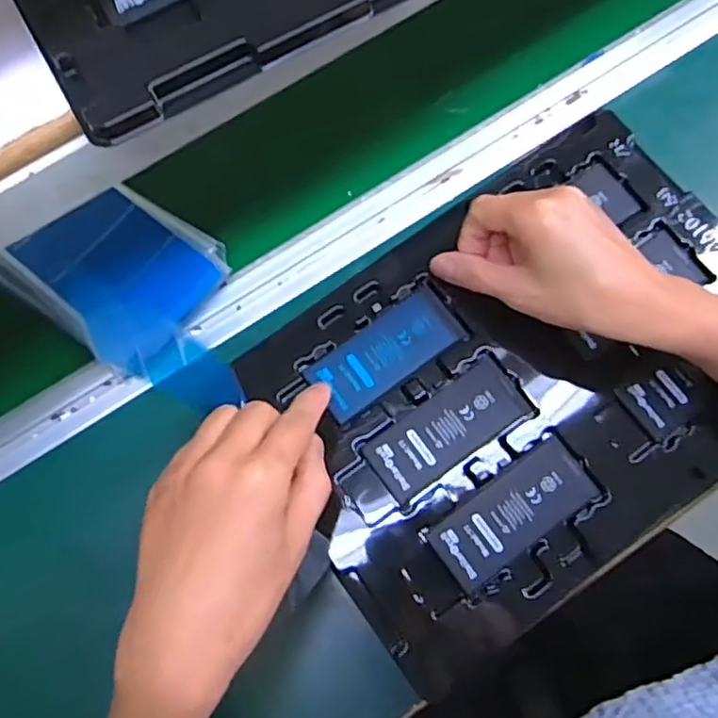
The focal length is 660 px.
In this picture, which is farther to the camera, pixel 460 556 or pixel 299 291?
pixel 299 291

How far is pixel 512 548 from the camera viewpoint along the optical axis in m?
0.38

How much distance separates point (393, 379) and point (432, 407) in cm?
3.0

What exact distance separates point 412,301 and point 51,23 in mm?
248

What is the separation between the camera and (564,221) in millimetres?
352

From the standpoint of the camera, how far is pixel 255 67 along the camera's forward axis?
12.49 inches

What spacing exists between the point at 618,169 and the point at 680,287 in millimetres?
118

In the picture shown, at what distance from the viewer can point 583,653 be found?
1.868 feet

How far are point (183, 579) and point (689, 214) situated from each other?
38.4 centimetres

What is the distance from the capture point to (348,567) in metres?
0.38

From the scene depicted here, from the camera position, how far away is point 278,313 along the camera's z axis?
530mm

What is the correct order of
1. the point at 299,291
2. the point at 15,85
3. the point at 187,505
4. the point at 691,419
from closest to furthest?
the point at 187,505 < the point at 15,85 < the point at 691,419 < the point at 299,291

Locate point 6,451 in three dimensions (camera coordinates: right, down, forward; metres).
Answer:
(-0.269, 0.071, 0.501)

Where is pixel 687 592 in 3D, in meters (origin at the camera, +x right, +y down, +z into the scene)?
(0.279, 0.198, 0.558)

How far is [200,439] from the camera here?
0.31 metres

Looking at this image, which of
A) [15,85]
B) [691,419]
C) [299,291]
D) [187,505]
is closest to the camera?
[187,505]

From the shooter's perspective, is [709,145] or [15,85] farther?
[709,145]

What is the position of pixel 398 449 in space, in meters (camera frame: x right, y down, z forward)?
(0.024, 0.056, 0.402)

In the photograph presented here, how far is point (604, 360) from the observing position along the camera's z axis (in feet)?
1.38

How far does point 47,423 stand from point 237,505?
0.995ft

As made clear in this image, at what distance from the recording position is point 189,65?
0.30 meters

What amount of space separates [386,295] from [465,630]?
207 millimetres

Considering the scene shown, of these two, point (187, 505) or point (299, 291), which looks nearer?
point (187, 505)
